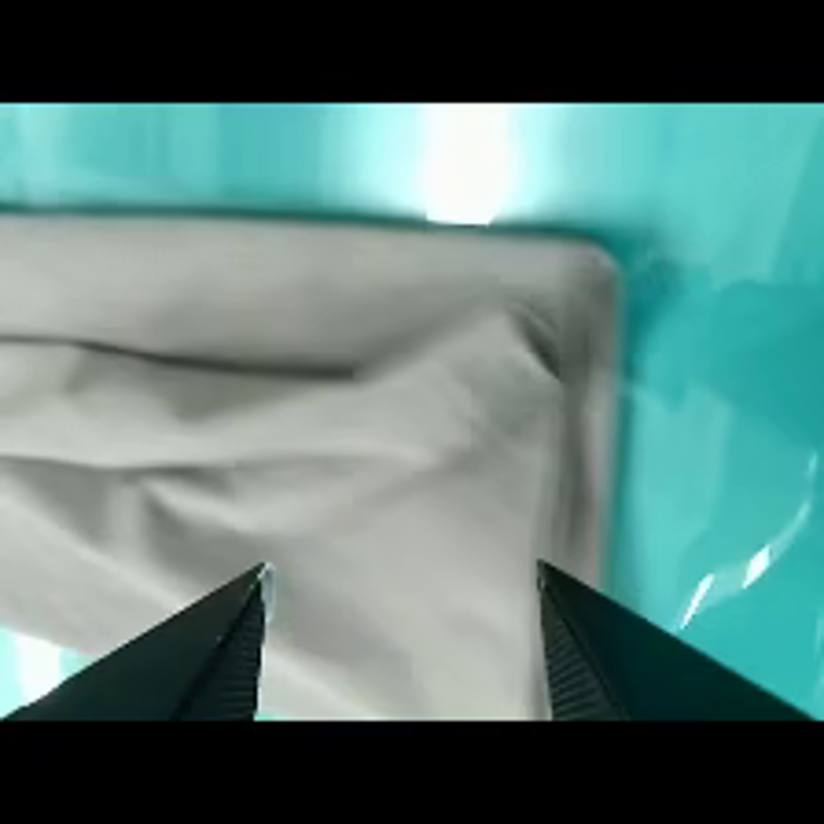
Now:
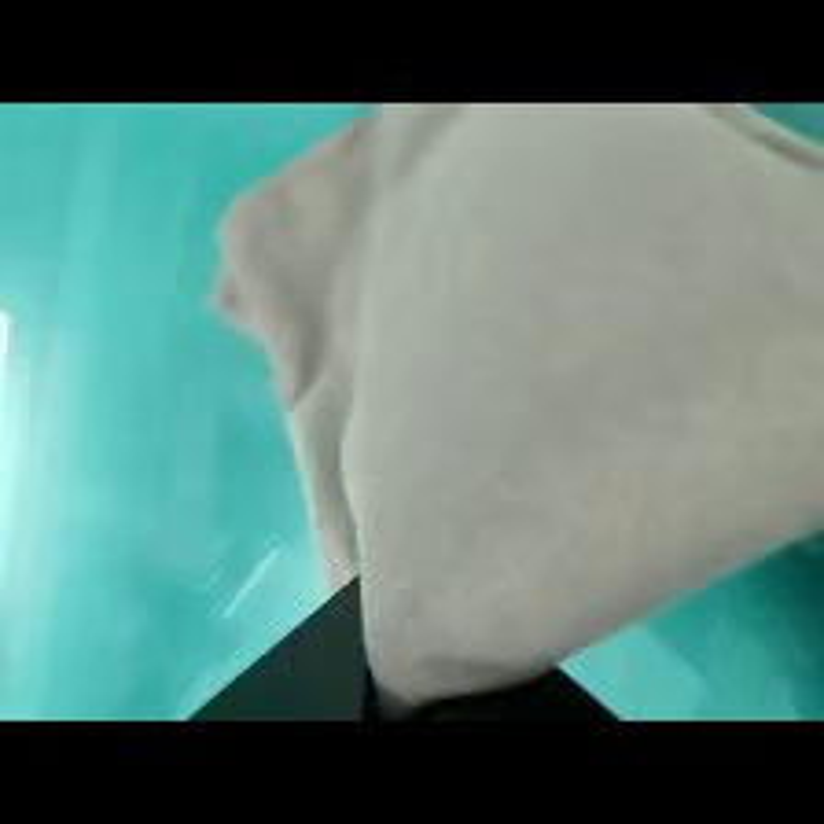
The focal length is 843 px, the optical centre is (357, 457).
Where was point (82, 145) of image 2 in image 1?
out of view
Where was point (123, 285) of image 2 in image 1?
out of view
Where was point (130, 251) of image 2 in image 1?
out of view
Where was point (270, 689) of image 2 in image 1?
on the gripper
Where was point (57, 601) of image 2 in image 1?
out of view
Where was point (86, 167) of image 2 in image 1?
out of view
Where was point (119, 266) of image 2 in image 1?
out of view
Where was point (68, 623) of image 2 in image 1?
out of view
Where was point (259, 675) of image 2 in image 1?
on the gripper
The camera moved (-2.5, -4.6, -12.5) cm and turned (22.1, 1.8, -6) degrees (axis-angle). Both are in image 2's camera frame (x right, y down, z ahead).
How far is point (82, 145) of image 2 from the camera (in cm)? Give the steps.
Match in image 1: out of view, so can't triangulate
Depth ≈ 37.5 cm
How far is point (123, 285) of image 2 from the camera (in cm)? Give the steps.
Match in image 1: out of view, so can't triangulate
Depth ≈ 37.0 cm
